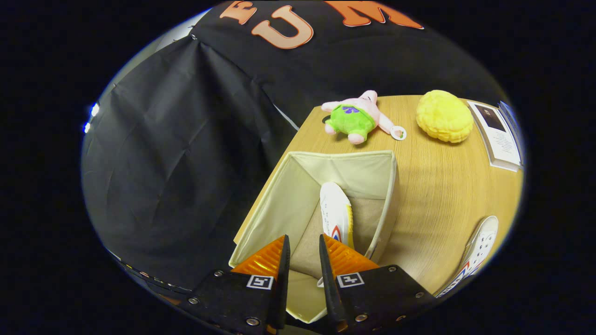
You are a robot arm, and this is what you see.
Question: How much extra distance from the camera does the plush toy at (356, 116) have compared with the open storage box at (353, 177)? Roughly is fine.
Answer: approximately 0.12 metres

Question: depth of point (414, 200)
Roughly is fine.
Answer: approximately 0.26 metres

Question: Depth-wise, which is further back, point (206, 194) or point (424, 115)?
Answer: point (206, 194)

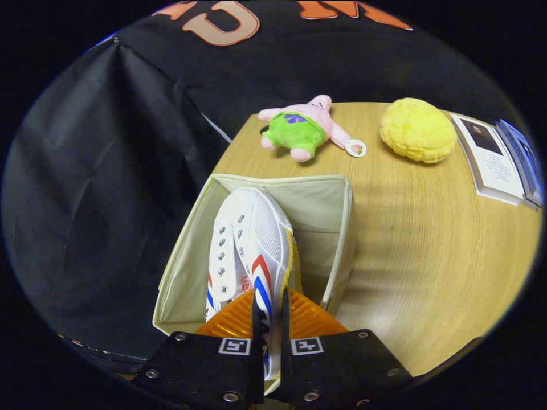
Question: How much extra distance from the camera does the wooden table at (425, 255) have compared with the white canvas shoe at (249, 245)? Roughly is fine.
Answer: approximately 0.08 metres

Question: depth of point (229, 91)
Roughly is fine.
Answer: approximately 0.77 metres

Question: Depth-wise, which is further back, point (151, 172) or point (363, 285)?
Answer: point (151, 172)

